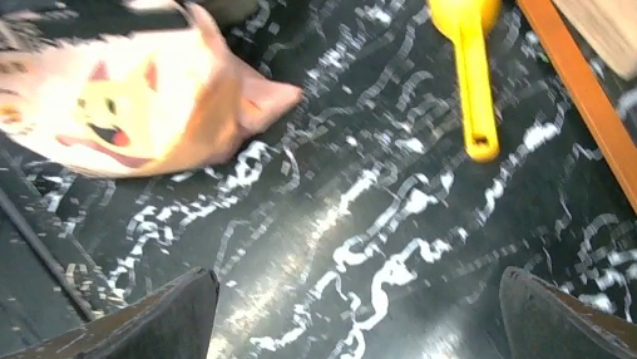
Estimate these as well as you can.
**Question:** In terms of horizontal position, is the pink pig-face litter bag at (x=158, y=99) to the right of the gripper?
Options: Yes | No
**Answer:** No

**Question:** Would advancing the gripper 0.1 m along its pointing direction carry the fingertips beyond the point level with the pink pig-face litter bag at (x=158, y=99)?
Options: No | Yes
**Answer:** No

